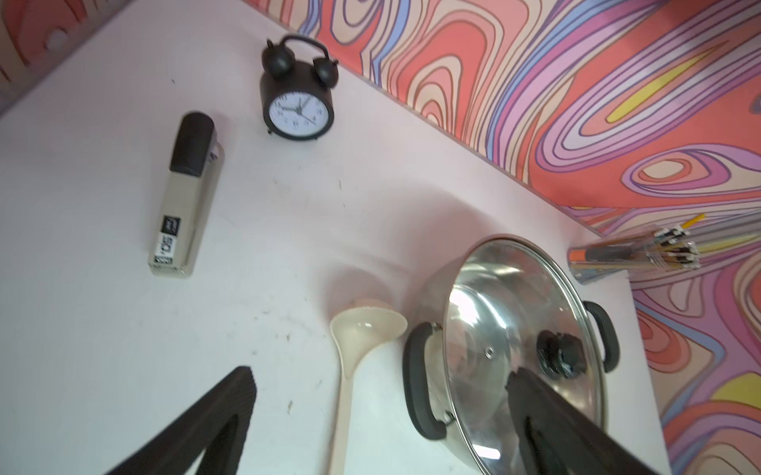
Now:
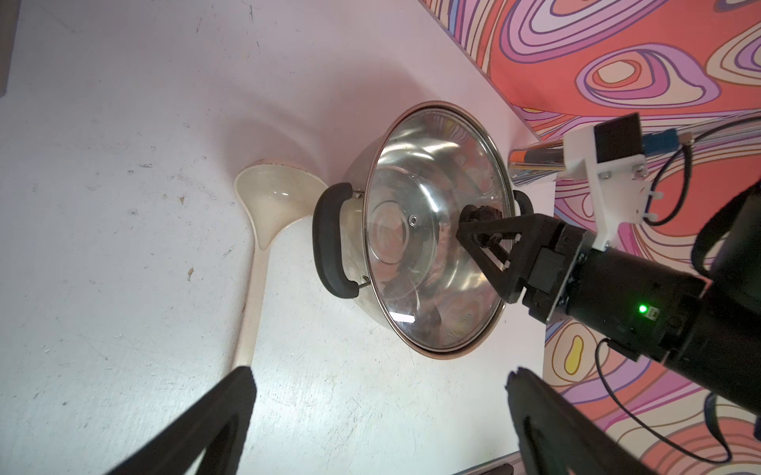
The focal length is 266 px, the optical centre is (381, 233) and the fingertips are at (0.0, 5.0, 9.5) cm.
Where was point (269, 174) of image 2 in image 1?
[358, 312]
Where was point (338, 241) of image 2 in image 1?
[425, 382]
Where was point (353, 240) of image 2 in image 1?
[432, 373]
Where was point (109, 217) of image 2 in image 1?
[238, 358]
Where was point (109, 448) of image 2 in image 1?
out of view
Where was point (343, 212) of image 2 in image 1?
[426, 350]
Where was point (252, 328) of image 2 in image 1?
[339, 464]
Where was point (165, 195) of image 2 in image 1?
[276, 335]
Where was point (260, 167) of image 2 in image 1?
[352, 309]
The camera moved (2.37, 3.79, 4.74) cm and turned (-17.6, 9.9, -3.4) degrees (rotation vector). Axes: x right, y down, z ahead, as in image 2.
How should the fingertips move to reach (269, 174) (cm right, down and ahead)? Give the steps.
In image 1: (358, 312)
Lens distortion: small, but non-square pixels can throw off triangulation
Depth: about 27.3 cm
Right of the camera: about -11.5 cm
Down from the camera: about -5.7 cm
From the fingertips = (right, down, depth) - fingertips = (-11.5, -5.7, 27.3) - (0.0, 5.0, 9.5) = (-11.5, -10.7, 17.8) cm
Between the fingers? no
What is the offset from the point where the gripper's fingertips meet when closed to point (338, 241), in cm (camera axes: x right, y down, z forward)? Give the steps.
In image 1: (425, 382)
Lens distortion: small, but non-square pixels can throw off triangulation
Depth: about 19.9 cm
Right of the camera = (x - centre x) * depth / focal length = (338 - 381) * 19.9 / 266 = -3.2 cm
Down from the camera = (y - centre y) * depth / focal length = (241 - 233) * 19.9 / 266 = 0.6 cm
From the fingertips = (right, down, depth) - fingertips = (-3.2, 0.6, 19.9) - (0.0, 5.0, 9.5) = (-3.2, -4.4, 10.4) cm
Between the fingers? no
